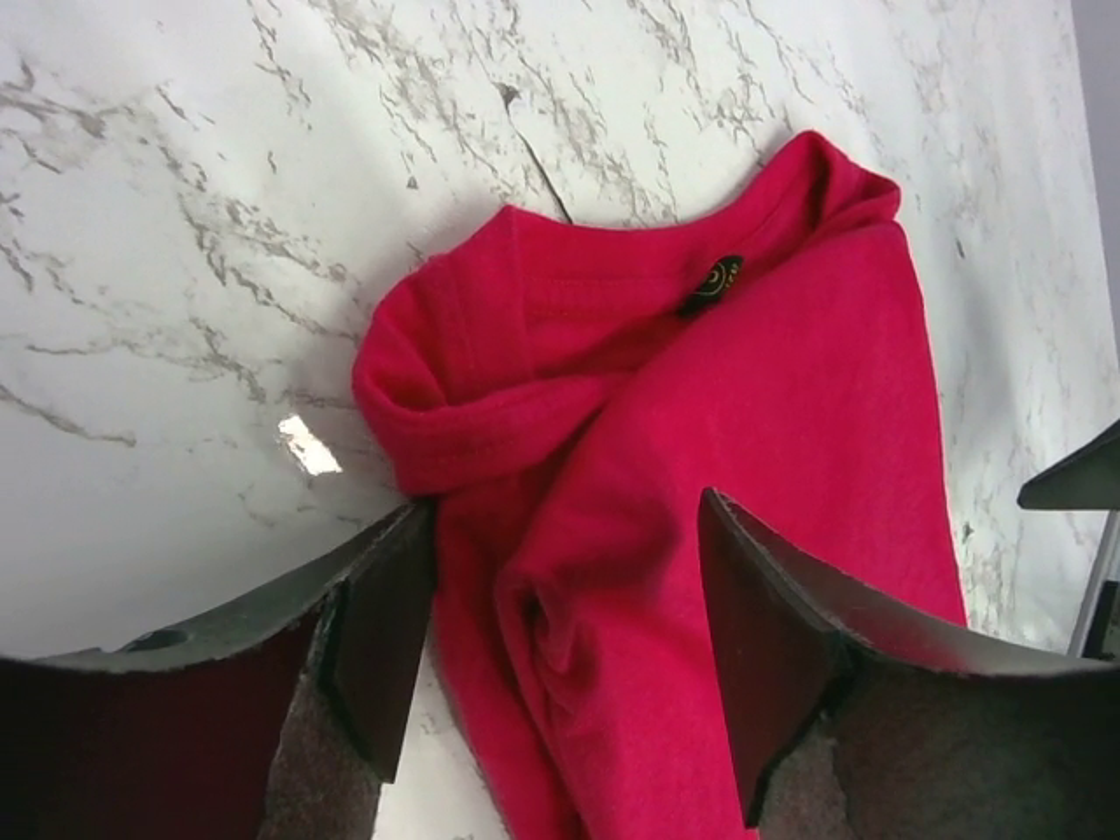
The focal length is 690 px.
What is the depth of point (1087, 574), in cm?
55.8
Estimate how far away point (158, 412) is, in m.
0.119
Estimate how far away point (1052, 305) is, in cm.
46.7
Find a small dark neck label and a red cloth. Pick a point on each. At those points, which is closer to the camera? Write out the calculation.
Small dark neck label: at (709, 293), depth ≈ 19.7 cm
Red cloth: at (538, 389), depth ≈ 15.2 cm
Comparison: 15.2 < 19.7
Closer: red cloth
